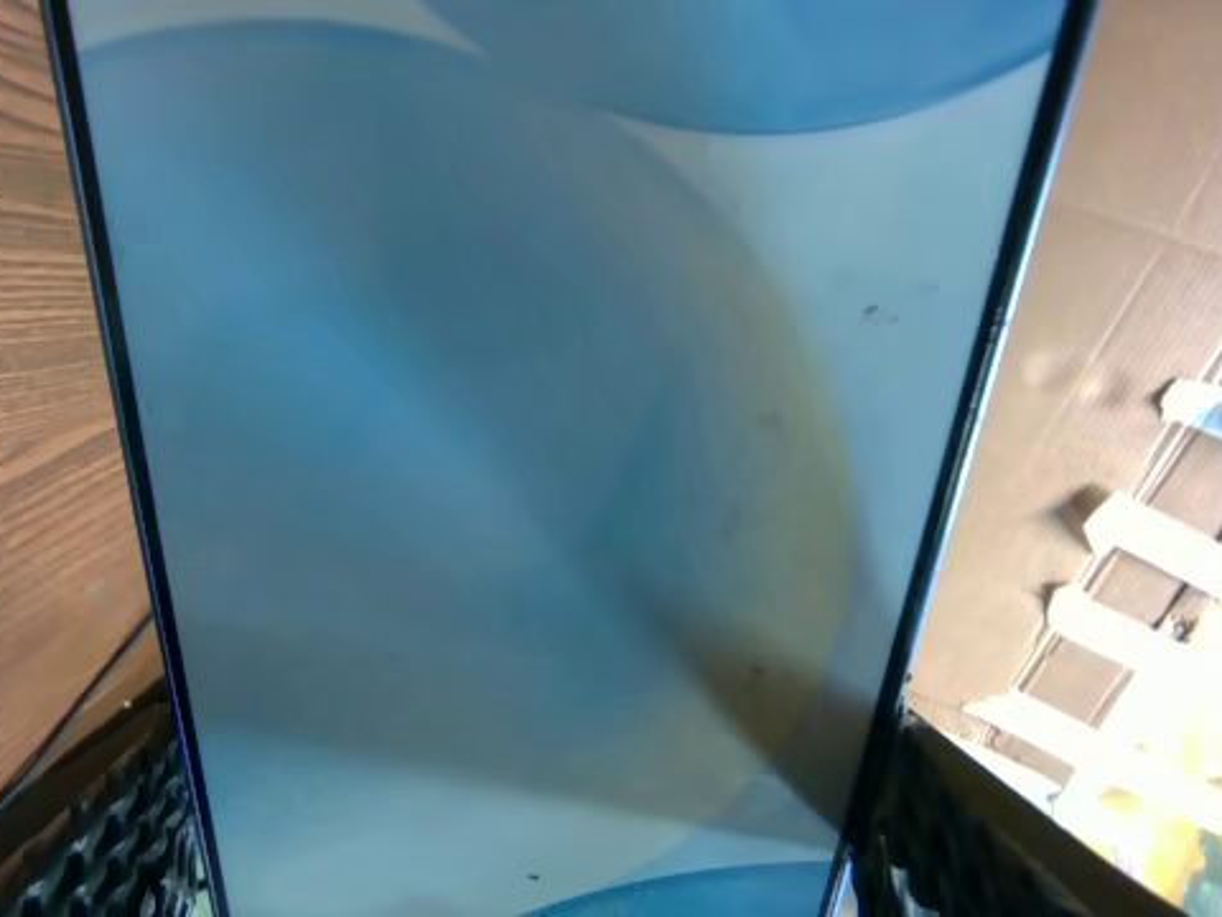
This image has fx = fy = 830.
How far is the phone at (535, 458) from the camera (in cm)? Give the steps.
True size ≈ 7.7 cm
Edge pixels: (128, 458), (966, 458)
Size in pixels = 966 − 128 = 838 px
Depth = focal length × true size / size in pixels = 830 × 7.7 / 838 = 7.6 cm
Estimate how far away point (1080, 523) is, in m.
0.889
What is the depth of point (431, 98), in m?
0.065
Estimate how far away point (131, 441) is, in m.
0.076
